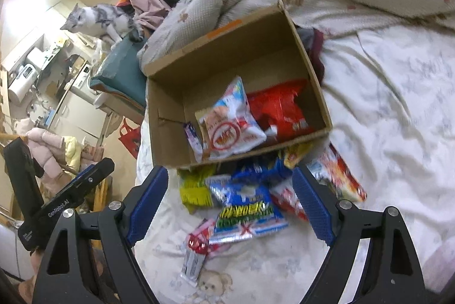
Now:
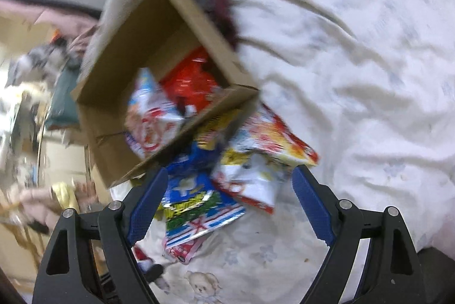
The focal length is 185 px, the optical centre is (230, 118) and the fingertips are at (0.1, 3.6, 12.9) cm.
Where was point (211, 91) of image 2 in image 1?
[298, 122]
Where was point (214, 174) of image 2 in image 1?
[277, 189]
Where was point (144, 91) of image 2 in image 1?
[236, 98]
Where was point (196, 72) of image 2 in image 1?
[289, 101]
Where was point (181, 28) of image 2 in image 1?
[274, 54]
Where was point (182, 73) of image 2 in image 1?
[274, 97]
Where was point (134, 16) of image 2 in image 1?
[246, 27]
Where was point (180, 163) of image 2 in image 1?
[255, 172]
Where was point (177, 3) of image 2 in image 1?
[295, 36]
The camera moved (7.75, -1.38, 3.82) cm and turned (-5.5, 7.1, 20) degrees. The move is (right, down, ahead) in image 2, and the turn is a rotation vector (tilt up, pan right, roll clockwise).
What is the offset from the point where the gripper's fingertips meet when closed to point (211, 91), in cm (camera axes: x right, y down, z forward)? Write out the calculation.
Match in image 1: (298, 122)
Lens distortion: too large to triangulate
Depth ≈ 21.2 cm
Right of the camera = (x - centre x) · depth / focal length = (211 - 230) · 21.2 / 185 = -2.2 cm
Down from the camera = (y - centre y) · depth / focal length = (91 - 118) · 21.2 / 185 = -3.1 cm
Offset = (right, down, depth) - fingertips = (-2.2, -3.1, 21.2) - (0.1, 3.6, 12.9) = (-2.3, -6.7, 8.3) cm
Between the fingers? no
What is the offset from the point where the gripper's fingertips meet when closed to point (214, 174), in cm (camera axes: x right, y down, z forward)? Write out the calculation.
Match in image 1: (277, 189)
Lens distortion: too large to triangulate
Depth ≈ 20.4 cm
Right of the camera ≈ -1.8 cm
Down from the camera ≈ 6.4 cm
Offset = (right, down, depth) - fingertips = (-1.8, 6.4, 20.4) - (0.1, 3.6, 12.9) = (-1.9, 2.8, 7.5) cm
Between the fingers? no
